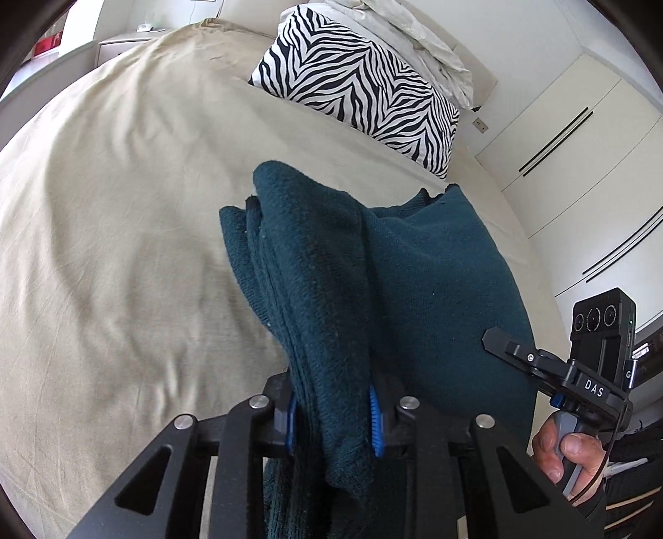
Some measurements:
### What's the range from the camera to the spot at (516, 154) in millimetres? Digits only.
1522

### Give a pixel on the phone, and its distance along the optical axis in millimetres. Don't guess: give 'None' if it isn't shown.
None

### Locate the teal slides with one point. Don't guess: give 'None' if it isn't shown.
None

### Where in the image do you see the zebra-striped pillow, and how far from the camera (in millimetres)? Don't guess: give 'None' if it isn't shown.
(361, 85), 450 mm

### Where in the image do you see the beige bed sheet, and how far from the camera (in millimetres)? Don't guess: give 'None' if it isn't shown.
(123, 206), 158 mm

